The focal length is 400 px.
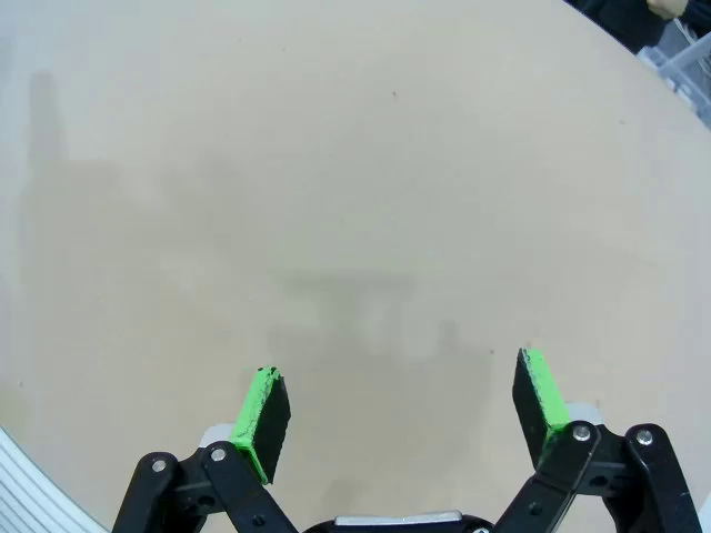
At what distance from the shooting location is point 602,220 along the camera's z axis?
0.265 metres

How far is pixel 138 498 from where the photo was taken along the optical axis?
71 millimetres

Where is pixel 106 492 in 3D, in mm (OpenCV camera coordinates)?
(-167, 143, 198)

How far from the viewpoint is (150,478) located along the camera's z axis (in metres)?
0.077

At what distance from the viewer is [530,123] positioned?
0.879 ft

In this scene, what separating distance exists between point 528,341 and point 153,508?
22.9 cm

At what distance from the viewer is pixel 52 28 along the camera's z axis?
0.226 metres

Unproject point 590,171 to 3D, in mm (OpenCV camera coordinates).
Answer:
(176, -79, 271)

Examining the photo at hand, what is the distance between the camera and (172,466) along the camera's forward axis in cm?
8.0

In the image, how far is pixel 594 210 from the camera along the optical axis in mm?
266

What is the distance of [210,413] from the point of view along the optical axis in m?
0.212

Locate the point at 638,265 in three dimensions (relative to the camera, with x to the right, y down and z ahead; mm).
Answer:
(215, -6, 264)

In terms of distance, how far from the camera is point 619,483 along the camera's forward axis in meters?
0.075
